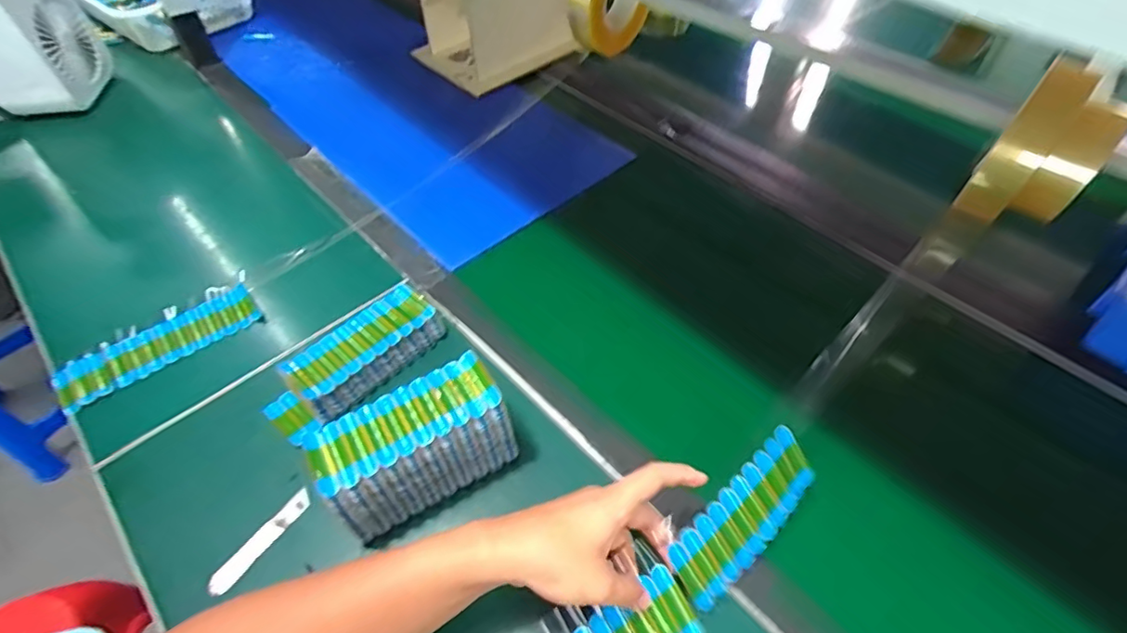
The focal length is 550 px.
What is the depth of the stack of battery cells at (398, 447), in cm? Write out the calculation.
Edges: (320, 497), (502, 394)
Actual size: about 18.0 cm
Apparent size = sqrt((502 - 320)^2 + (497 - 394)^2) = 209 px
Depth = focal length * actual size / apparent size = 550 * 18.0 / 209 = 47.4 cm
